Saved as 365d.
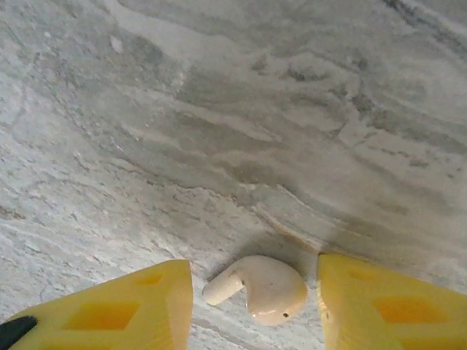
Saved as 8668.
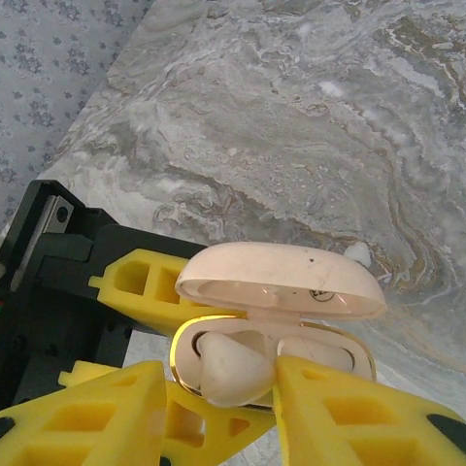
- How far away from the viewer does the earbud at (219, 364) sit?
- Roughly 0.090 m from the viewpoint.
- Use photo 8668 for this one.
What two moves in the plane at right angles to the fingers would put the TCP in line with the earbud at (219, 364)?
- That's 0.000 m left and 0.005 m up.
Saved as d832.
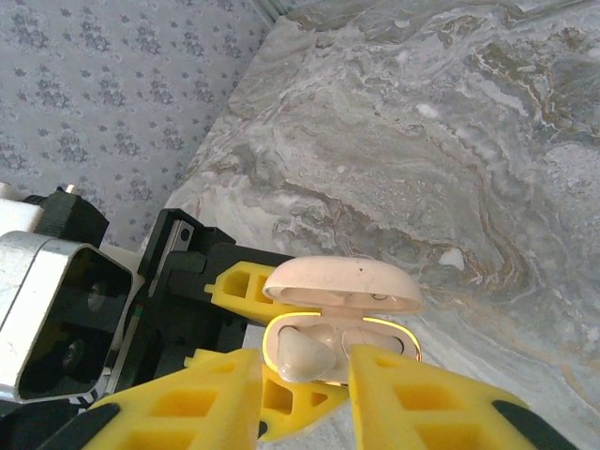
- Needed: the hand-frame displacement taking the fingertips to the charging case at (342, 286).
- The charging case at (342, 286) is 0.012 m right, 0.006 m up and 0.025 m forward.
